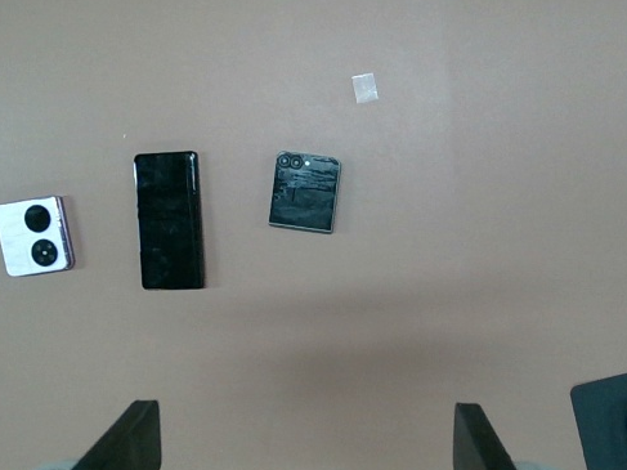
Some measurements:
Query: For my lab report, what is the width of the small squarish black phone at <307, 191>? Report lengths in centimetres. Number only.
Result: 7.0
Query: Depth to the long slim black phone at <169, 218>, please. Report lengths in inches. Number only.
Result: 22.3
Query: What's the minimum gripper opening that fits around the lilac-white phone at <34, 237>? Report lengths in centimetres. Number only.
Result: 8.0
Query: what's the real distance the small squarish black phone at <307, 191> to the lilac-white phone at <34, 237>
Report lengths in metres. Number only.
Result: 0.320
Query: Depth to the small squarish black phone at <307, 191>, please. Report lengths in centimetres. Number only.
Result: 55.2
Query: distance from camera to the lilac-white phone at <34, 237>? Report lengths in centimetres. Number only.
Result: 56.9
